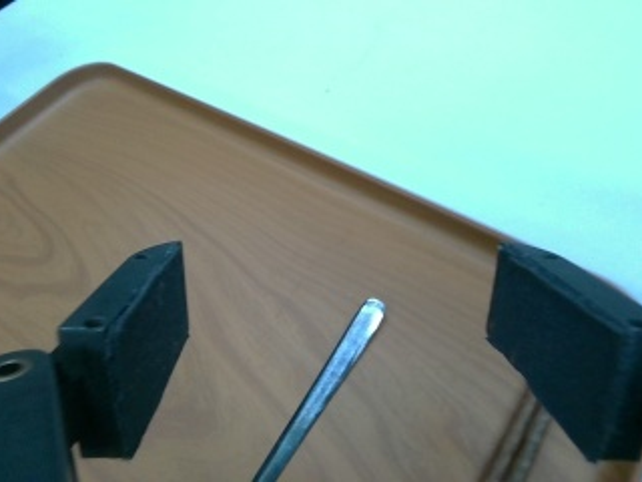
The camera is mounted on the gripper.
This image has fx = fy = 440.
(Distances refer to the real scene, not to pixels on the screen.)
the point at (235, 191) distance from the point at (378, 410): 130 millimeters
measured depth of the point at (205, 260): 210 millimeters
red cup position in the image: red cup not found
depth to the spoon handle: 170 millimeters
